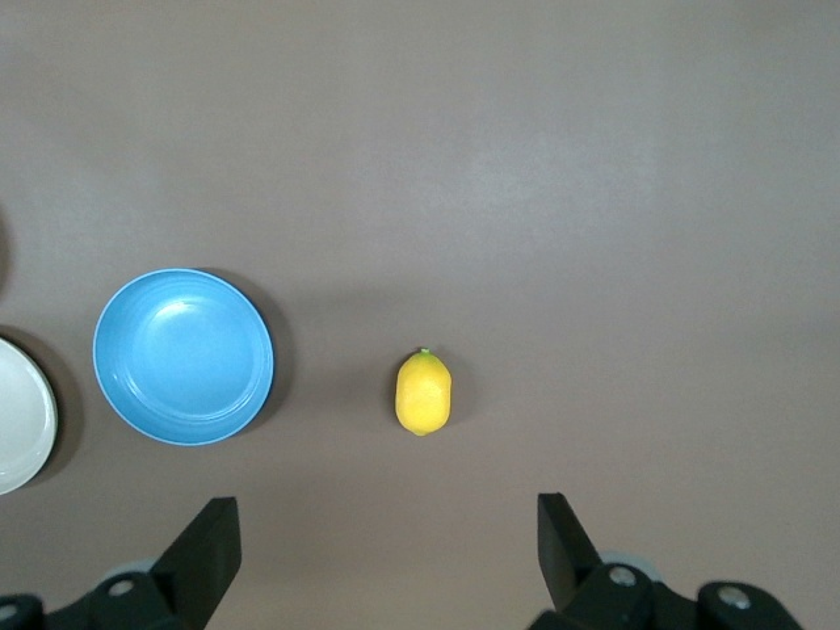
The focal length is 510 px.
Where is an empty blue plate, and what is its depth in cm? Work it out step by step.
Location: (184, 355)
Opposite edges: (93, 357), (273, 357)
Apparent size = 273 - 93 = 180 px
Real size ~ 19.6 cm
Depth = focal length * real size / apparent size = 510 * 19.6 / 180 = 55.5 cm
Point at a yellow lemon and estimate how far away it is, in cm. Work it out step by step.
Location: (423, 390)
Opposite edges: (423, 348), (423, 435)
Apparent size = 435 - 348 = 87 px
Real size ~ 9.2 cm
Depth = focal length * real size / apparent size = 510 * 9.2 / 87 = 53.9 cm
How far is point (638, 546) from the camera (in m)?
0.60
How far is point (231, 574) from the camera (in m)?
0.14
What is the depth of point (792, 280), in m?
0.55
